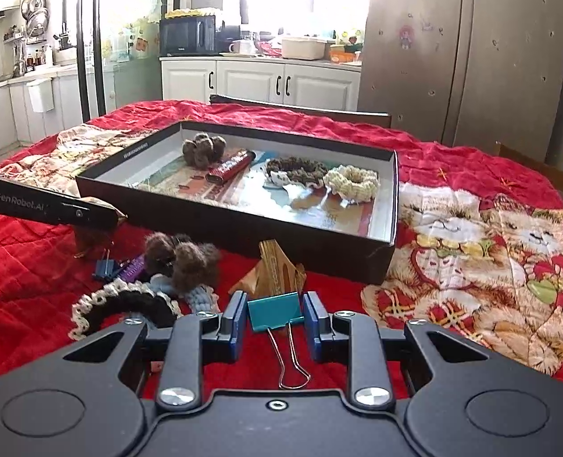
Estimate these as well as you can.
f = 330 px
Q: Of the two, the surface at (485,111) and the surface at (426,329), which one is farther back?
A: surface at (485,111)
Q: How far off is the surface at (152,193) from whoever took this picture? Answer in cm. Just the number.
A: 27.7
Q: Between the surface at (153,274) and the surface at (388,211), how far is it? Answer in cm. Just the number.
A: 22.2
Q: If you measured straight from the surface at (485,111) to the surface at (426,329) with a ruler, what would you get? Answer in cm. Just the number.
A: 144.0
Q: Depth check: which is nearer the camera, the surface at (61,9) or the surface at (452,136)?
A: surface at (452,136)
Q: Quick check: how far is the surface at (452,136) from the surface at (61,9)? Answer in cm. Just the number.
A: 395.4
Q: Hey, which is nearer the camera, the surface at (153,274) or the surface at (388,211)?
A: surface at (153,274)
